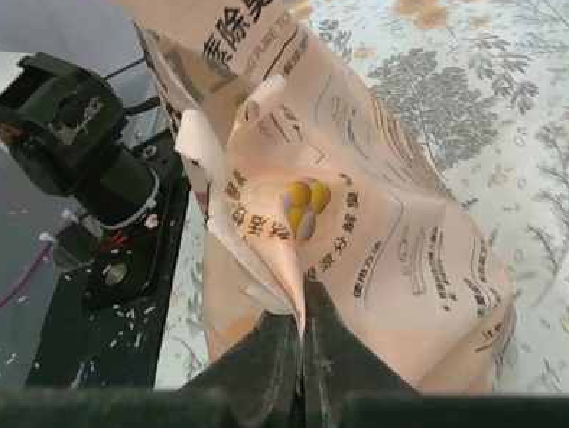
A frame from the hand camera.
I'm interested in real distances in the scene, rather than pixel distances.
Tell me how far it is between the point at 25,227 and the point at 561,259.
That's roughly 521 millimetres.
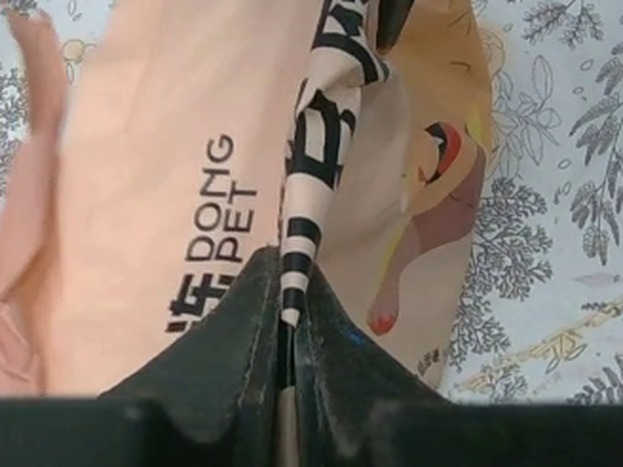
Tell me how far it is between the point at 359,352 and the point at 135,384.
That's roughly 28 millimetres.
